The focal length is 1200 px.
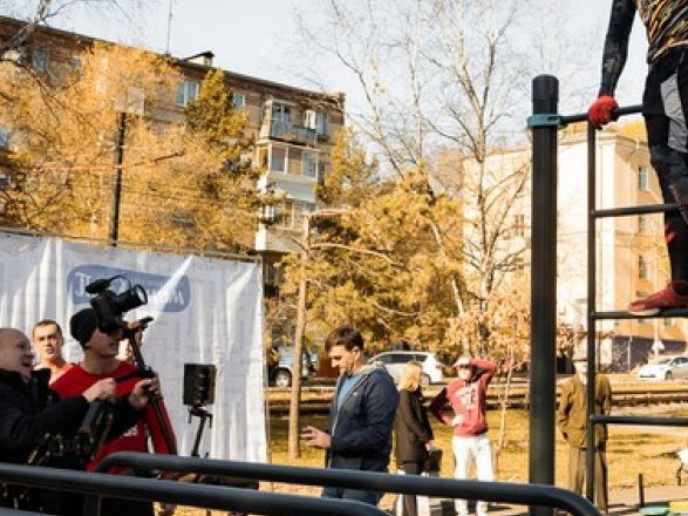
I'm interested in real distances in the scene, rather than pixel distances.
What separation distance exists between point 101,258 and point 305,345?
124ft

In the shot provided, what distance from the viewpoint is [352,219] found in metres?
37.8

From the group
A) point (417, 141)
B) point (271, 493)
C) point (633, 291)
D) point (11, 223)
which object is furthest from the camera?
point (633, 291)

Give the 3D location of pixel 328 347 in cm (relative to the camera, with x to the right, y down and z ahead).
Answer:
(-11, 68, 920)

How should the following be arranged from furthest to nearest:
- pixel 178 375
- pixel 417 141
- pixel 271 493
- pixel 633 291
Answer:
pixel 633 291, pixel 417 141, pixel 178 375, pixel 271 493

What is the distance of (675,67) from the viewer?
17.2 ft

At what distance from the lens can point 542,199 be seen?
18.3ft

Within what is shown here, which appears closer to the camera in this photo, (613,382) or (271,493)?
(271,493)

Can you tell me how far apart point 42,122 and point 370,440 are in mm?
27430

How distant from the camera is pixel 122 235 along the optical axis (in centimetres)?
3854

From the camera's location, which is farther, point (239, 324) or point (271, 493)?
point (239, 324)

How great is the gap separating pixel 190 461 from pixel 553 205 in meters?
2.03

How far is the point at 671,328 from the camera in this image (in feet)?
227

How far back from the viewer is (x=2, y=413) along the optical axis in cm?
530

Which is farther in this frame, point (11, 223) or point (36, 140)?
point (11, 223)

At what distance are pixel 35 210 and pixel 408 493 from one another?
3086 centimetres

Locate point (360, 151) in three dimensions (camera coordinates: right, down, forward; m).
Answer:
(0.60, -3.74, 42.44)

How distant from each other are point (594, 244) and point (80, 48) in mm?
33688

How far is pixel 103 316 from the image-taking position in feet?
20.1

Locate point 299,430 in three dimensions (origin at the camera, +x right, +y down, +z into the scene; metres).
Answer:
(-0.96, 3.81, 26.72)

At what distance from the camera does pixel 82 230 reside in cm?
3803

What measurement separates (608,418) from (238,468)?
1705 millimetres

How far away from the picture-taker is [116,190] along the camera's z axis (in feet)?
86.7
